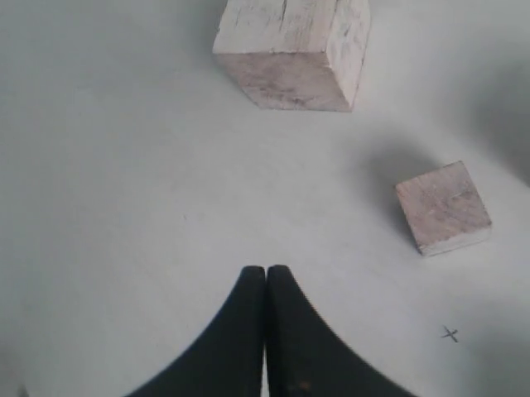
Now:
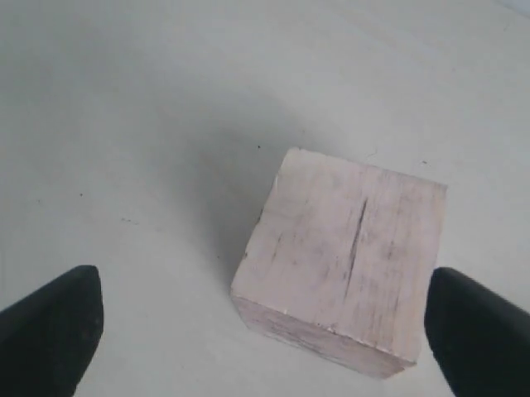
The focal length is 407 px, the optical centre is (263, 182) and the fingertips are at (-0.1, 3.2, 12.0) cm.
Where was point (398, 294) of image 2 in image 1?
[313, 16]
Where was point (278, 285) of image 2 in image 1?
[239, 39]
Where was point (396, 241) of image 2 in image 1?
out of view
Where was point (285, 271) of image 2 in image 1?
[243, 30]
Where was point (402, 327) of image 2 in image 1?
[314, 33]
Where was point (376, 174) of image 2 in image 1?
out of view
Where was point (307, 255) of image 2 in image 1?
[256, 15]
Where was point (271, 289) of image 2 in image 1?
[235, 42]
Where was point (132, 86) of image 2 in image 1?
out of view
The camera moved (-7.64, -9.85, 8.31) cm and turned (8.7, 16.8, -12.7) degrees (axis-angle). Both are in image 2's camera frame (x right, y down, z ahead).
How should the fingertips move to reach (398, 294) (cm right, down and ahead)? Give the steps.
In image 1: (313, 16)
Lens distortion: small
With the camera's turn undone = (313, 16) rotated by (-8.7, -16.8, 12.7) degrees = (221, 86)
Parallax in y = 86 - 294 = -208 px
Pixels from centre = 86 - 182 = -96 px
Depth = (focal length × move down - pixels from centre × move ahead) / parallax = (407 × (-9.85) - (-96) × 8.31) / (-208) = (-4008.95 - (-797.76)) / (-208) = -3211.19 / (-208) = 15.4 cm
Right of the camera = (x - centre x) × depth / focal length = (398 - 263) × 15.4 / 407 = 5.1 cm
Down from the camera = (y - centre y) × depth / focal length = (294 - 182) × 15.4 / 407 = 4.2 cm
From the fingertips = (right, down, depth) - fingertips = (5.1, 4.2, 15.4) - (-0.1, 3.2, 12.0) = (5.2, 1.0, 3.4) cm
Between the fingers? no
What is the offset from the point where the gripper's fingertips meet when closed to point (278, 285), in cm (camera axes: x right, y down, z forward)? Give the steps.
In image 1: (239, 39)
Lens distortion: small
With the camera's turn undone = (239, 39) rotated by (-8.7, -16.8, 12.7) degrees = (145, 85)
Parallax in y = 85 - 285 = -200 px
Pixels from centre = 85 - 182 = -97 px
Depth = (focal length × move down - pixels from centre × move ahead) / parallax = (407 × (-9.85) - (-97) × 8.31) / (-200) = (-4008.95 - (-806.07)) / (-200) = -3202.88 / (-200) = 16.0 cm
Right of the camera = (x - centre x) × depth / focal length = (278 - 263) × 16.0 / 407 = 0.6 cm
Down from the camera = (y - centre y) × depth / focal length = (285 - 182) × 16.0 / 407 = 4.0 cm
From the fingertips = (right, down, depth) - fingertips = (0.6, 4.0, 16.0) - (-0.1, 3.2, 12.0) = (0.7, 0.8, 4.0) cm
Between the fingers? no
